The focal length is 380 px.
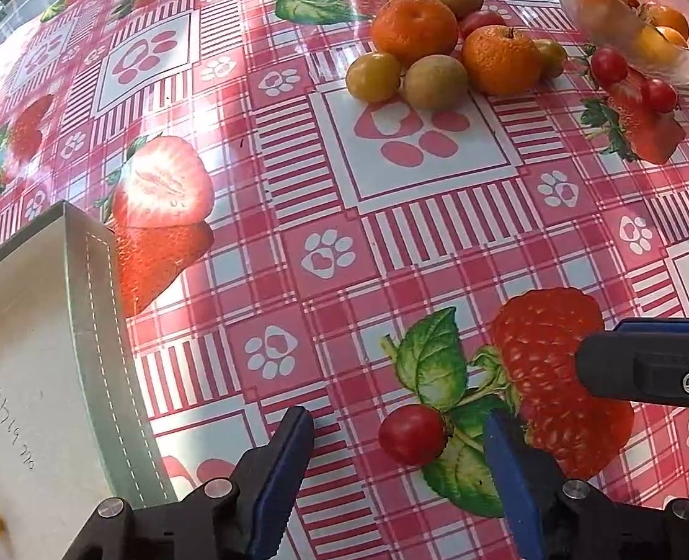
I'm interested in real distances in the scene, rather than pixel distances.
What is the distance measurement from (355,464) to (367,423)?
0.049ft

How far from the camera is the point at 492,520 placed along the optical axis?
0.11m

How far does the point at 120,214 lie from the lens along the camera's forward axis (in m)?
0.15

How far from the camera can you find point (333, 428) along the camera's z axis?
123 millimetres

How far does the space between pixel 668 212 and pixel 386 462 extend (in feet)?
0.56

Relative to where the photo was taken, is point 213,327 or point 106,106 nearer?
point 213,327

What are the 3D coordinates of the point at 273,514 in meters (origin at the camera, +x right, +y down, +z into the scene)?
(-0.018, 0.053, 0.075)

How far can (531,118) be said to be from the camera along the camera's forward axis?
15.2cm

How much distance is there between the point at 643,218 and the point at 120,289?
0.752 ft

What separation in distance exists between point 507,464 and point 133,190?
7.18 inches

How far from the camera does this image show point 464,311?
13.0 cm

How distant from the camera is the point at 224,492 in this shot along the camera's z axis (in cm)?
7.3

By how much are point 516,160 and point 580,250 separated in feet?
0.15

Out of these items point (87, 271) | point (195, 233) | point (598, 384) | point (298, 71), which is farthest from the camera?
point (298, 71)

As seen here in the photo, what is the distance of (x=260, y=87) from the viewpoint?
0.17 meters

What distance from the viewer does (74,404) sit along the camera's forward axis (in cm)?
9.7

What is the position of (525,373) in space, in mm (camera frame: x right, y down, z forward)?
(64, 32, 121)

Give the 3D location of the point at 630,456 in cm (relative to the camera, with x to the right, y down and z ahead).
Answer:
(11.0, 6.8, 10.7)

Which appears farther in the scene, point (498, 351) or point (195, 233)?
point (195, 233)

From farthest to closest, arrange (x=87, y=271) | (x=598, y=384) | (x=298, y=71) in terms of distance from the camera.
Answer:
(x=298, y=71)
(x=87, y=271)
(x=598, y=384)

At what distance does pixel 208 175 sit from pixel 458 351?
12.5 centimetres

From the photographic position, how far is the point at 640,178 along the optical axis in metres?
0.14

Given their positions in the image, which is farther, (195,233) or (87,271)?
(195,233)
